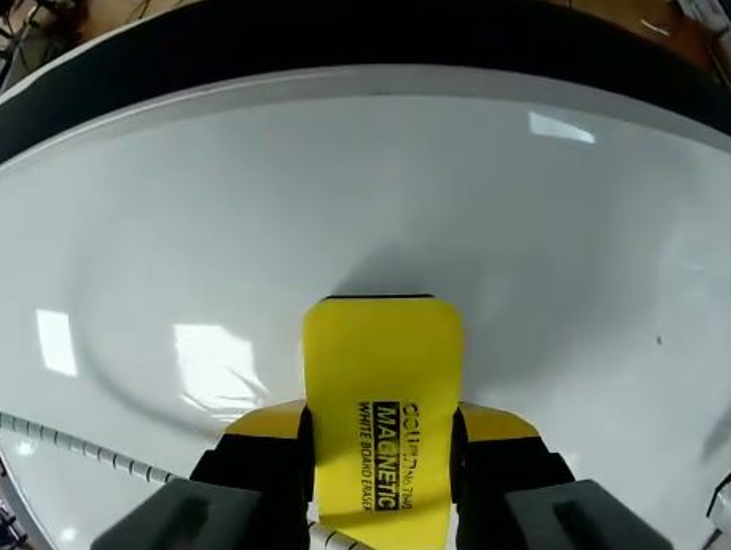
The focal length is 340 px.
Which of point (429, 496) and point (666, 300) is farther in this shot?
point (666, 300)

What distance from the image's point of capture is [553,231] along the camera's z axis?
0.430 ft

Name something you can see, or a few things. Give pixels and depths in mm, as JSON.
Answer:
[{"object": "yellow eraser", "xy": [384, 357], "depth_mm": 92}]

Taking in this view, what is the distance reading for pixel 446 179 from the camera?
0.427ft

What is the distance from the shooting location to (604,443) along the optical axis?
0.138 m

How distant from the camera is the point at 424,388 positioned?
3.57 inches

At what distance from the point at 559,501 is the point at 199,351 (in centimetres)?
14.3

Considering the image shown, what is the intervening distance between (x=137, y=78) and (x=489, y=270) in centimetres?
20.5

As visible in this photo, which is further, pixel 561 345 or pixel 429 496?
pixel 561 345

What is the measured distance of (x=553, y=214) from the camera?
0.429 feet

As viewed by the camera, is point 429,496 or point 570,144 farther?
point 570,144

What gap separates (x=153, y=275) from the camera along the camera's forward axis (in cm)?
13.4

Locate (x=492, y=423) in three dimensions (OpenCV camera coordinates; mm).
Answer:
(35, 42, 83)

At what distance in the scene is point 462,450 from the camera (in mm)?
78

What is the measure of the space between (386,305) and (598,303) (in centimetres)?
11.2

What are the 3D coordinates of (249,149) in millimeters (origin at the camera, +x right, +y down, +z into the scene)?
(-50, -53, 130)

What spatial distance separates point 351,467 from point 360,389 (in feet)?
0.086

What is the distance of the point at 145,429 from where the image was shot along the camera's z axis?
0.453ft
